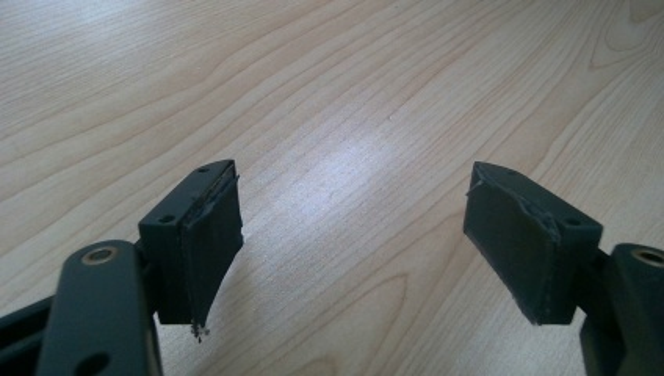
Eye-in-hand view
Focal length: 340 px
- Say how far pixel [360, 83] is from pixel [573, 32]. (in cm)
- I'd say 15.5 cm.
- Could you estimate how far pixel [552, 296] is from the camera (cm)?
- Somewhere near 7.6 cm.
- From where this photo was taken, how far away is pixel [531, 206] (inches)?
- The camera is 3.2 in from pixel [531, 206].
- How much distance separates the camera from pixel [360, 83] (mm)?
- Roughly 168 mm from the viewpoint.
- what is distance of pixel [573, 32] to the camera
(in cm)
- It's 21.4 cm away.
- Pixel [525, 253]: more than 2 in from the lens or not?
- yes
